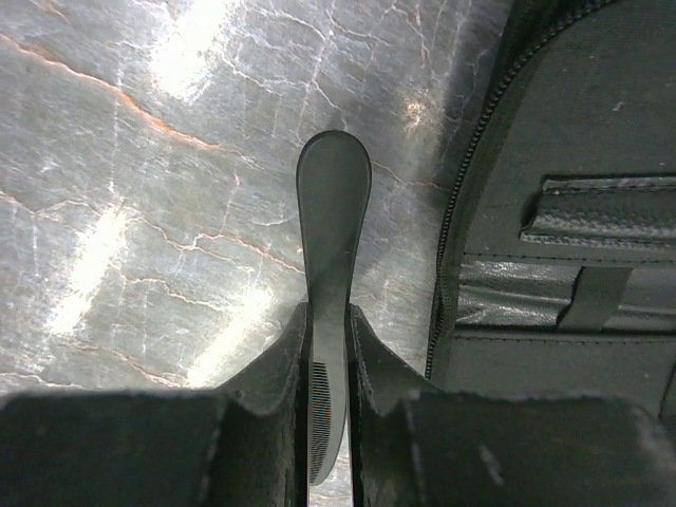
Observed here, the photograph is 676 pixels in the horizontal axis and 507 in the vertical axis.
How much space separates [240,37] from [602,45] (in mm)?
92

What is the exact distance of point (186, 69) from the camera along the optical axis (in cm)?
11.9

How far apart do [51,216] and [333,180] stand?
0.349 feet

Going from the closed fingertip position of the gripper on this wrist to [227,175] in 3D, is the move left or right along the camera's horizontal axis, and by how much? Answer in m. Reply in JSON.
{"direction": "left", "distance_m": 0.034}

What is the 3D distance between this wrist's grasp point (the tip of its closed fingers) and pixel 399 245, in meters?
0.04

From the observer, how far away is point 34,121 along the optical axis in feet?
0.42

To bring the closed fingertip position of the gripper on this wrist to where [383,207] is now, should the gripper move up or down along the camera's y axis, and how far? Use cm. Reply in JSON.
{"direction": "up", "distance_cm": 3.7}

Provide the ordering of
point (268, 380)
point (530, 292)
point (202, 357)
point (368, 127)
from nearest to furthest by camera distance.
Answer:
point (268, 380)
point (368, 127)
point (530, 292)
point (202, 357)

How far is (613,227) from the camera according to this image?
12.8cm

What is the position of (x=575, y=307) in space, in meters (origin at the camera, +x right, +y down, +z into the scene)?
(0.091, 0.020, 0.156)

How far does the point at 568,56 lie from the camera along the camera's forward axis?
0.324 feet

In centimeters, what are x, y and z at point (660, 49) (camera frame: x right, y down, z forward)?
(7.9, -5.0, 10.0)

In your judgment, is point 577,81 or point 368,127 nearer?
point 577,81

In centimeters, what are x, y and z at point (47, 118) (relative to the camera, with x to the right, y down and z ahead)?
(-9.0, -4.2, 12.7)

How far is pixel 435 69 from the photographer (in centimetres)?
11.8

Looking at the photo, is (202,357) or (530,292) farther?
(202,357)

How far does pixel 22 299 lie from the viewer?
0.17 m

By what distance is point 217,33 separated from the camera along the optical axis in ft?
0.37

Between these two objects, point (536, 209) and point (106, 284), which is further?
point (106, 284)

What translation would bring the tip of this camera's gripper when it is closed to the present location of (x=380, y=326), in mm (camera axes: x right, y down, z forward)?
(21, 10, 27)

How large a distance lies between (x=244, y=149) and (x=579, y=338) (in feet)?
0.48

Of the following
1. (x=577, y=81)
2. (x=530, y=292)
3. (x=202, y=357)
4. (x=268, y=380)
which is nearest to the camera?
(x=268, y=380)

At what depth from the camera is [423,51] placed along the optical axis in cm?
11.5

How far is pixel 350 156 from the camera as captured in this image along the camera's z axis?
113 mm

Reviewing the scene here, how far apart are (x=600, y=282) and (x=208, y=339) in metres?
0.16

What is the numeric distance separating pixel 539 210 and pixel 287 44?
89mm

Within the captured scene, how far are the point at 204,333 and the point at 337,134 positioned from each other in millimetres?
112
